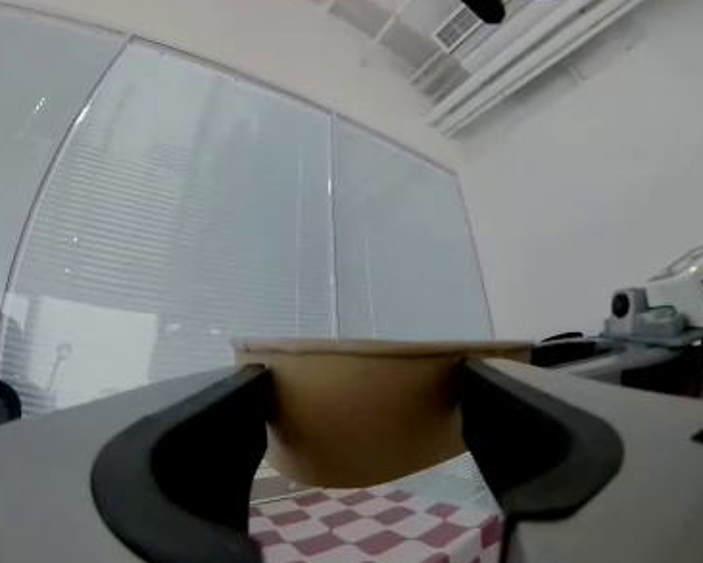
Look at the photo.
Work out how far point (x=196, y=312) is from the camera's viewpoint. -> 34.0 inches
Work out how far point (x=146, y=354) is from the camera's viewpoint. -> 29.7 inches
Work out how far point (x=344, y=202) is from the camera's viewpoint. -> 51.8 inches
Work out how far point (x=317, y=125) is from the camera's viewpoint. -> 52.6 inches
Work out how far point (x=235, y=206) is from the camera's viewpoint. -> 39.6 inches
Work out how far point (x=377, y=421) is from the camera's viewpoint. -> 3.3 inches
